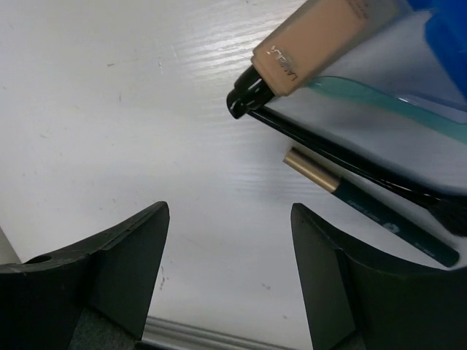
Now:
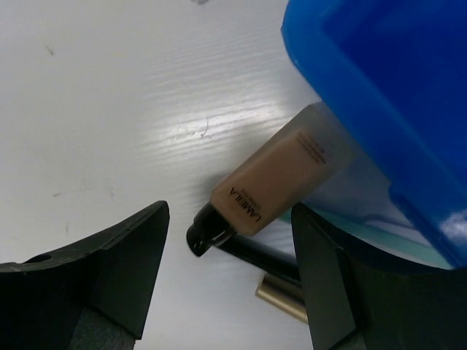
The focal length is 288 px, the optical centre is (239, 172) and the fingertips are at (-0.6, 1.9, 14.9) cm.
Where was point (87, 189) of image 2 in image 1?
[137, 60]
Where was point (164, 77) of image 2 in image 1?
out of view
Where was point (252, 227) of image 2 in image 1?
[288, 86]
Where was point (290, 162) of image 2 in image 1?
[332, 19]
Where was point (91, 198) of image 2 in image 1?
[141, 69]
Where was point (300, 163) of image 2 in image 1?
[342, 20]
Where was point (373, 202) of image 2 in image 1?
[409, 76]
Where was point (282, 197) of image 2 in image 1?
[321, 55]
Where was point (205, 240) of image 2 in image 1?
[243, 103]
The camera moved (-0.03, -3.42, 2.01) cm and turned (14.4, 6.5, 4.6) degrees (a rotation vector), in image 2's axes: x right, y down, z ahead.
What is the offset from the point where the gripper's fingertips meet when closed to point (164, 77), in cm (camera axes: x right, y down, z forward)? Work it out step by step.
Same point in image 1: out of view, so can't triangulate
Depth ≈ 16.7 cm
Right of the camera = (x - centre x) · depth / focal length = (164 - 239) · 16.7 / 288 = -4.3 cm
Down from the camera = (y - centre y) · depth / focal length = (77 - 172) · 16.7 / 288 = -5.5 cm
Offset = (right, down, depth) - fingertips = (-4.3, -5.5, 16.7) - (-0.6, 1.9, 14.9) = (-3.7, -7.4, 1.8) cm
Is that point where the fingertips would close? no
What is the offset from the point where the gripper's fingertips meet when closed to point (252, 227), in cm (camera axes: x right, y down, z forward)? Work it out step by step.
Same point in image 1: (288, 86)
Lens distortion: small
Corrected for the turn = (288, 86) rotated by (-14.4, -6.5, -4.6) degrees = (250, 159)
Disparity in y = 159 - 227 = -68 px
Pixels from centre = 159 - 172 = -13 px
Depth = (focal length · move down - pixels from centre · move ahead) / disparity = (288 · (-3.42) - (-13) · 2.01) / (-68) = (-984.96 - (-26.13)) / (-68) = -958.83 / (-68) = 14.1 cm
Right of the camera = (x - centre x) · depth / focal length = (252 - 239) · 14.1 / 288 = 0.6 cm
Down from the camera = (y - centre y) · depth / focal length = (227 - 172) · 14.1 / 288 = 2.7 cm
Offset = (right, down, depth) - fingertips = (0.6, 2.7, 14.1) - (-0.6, 1.9, 14.9) = (1.2, 0.8, -0.8) cm
Is that point where the fingertips would close? yes
